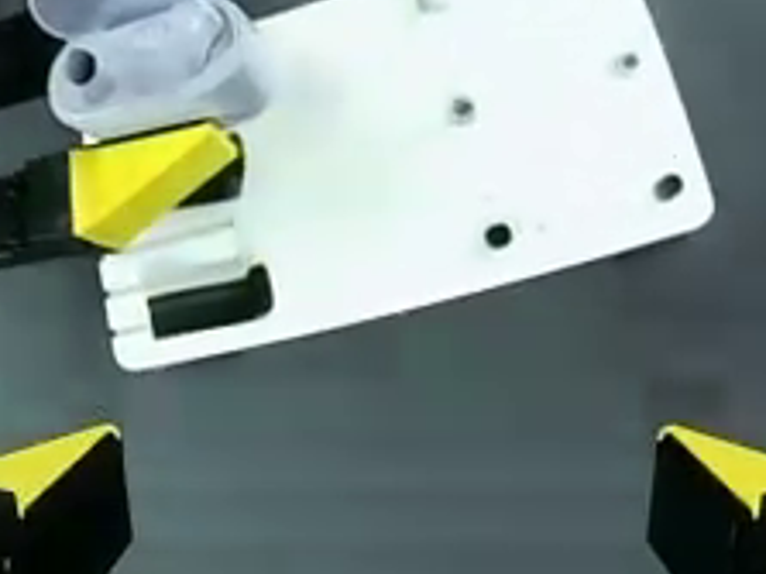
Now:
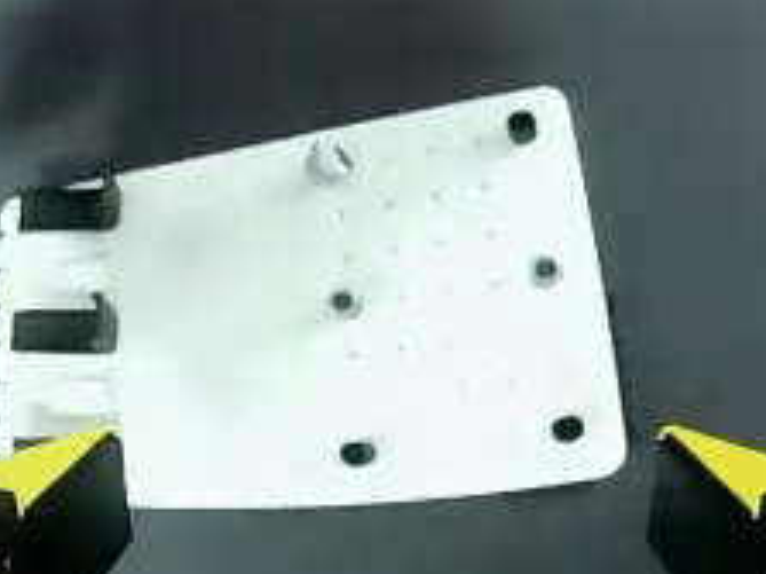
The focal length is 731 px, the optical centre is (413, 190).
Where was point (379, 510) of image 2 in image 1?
[514, 288]
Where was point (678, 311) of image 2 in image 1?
[733, 89]
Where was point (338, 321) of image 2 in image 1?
[460, 124]
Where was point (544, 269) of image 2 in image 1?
[628, 62]
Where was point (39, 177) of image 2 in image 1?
hidden
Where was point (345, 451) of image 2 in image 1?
[489, 234]
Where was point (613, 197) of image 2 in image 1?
[666, 6]
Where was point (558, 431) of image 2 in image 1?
[660, 191]
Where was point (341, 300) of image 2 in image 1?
[461, 106]
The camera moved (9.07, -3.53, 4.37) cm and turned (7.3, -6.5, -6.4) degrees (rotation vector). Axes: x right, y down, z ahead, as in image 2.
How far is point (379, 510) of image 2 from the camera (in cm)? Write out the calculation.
Match in image 1: (514, 288)
Lens distortion: too large to triangulate
Estimated depth ≈ 26.6 cm
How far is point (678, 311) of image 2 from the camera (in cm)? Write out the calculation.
Match in image 1: (733, 89)
Lens distortion: too large to triangulate
Estimated depth ≈ 26.6 cm
